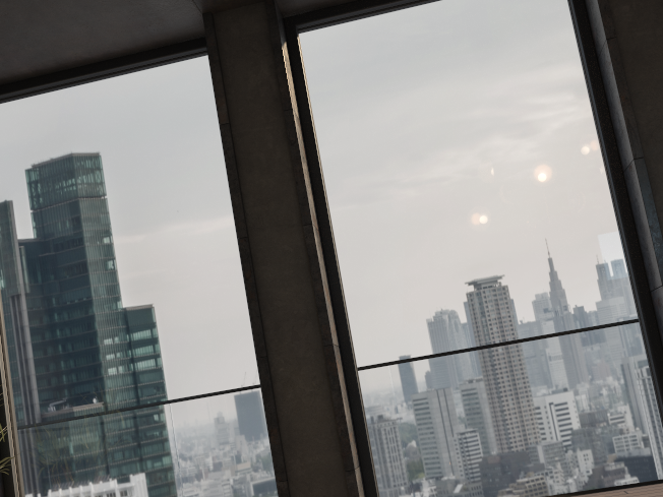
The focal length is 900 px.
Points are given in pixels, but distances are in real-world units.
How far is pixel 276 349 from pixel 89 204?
4.59 feet

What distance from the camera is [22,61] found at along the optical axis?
483 centimetres

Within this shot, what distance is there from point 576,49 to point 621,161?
64 centimetres

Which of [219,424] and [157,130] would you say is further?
[157,130]

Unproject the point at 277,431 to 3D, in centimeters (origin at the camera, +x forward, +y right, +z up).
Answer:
(428, -26, -88)

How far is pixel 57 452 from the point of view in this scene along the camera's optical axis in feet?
15.5

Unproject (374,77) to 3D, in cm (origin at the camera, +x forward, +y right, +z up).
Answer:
(481, 23, 90)

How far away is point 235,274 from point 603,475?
2.09 metres

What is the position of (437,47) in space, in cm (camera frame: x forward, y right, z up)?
(478, 55, 105)

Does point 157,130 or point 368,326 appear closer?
point 368,326

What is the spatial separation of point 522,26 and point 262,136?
146 cm

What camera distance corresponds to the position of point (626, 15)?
4.41 m

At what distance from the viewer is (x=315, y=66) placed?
486cm

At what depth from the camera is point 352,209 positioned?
15.5ft

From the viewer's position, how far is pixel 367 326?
4.60m

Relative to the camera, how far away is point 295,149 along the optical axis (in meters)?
4.49

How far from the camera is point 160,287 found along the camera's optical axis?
478 centimetres

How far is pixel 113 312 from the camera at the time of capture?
4794 mm

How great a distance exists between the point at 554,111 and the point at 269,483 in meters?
2.39

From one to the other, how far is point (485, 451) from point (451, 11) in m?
2.28
